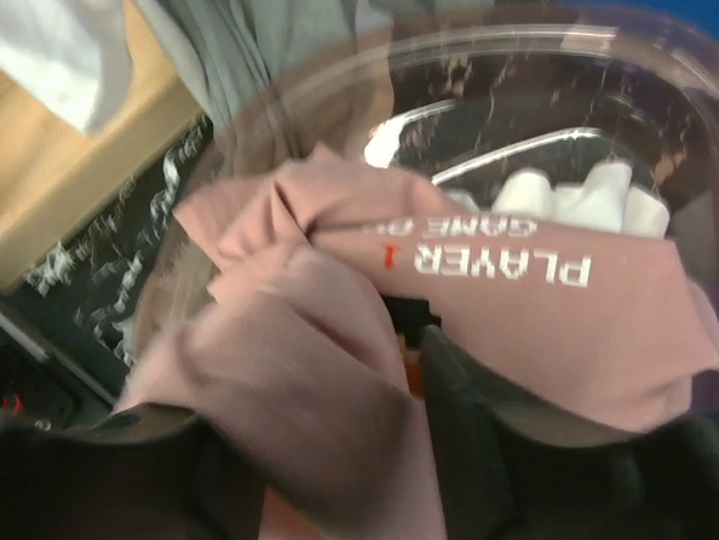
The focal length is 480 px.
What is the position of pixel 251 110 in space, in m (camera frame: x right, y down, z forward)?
(-0.074, -0.109, 0.324)

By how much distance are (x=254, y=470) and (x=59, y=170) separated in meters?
0.460

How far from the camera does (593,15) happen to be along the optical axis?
0.281 meters

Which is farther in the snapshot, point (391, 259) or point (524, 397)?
point (391, 259)

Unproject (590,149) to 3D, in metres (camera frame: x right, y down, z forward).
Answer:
(0.154, -0.081, 0.317)

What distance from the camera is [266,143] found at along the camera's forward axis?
0.333 metres

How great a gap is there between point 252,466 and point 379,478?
38mm

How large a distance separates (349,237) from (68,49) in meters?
0.167

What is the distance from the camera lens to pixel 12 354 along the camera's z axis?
17.89 inches

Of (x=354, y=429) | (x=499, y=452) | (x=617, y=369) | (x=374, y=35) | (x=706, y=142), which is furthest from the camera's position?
(x=374, y=35)

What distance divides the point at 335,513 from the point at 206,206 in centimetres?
23.7

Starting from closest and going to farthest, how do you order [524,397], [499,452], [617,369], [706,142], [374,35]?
[499,452] → [524,397] → [617,369] → [706,142] → [374,35]

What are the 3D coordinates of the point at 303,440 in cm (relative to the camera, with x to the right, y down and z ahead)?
(-1.3, 3.9, 10.7)

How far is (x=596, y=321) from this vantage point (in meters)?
0.206

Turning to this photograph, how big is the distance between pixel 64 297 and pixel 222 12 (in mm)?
320

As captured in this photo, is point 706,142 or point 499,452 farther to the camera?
point 706,142

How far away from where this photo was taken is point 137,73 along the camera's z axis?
51.5 centimetres

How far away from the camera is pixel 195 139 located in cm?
47.9

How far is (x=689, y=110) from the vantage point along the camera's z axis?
271 millimetres

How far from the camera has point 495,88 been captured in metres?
0.336

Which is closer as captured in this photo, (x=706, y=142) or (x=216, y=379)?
(x=216, y=379)

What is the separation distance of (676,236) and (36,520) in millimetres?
333

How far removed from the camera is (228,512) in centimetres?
8.2
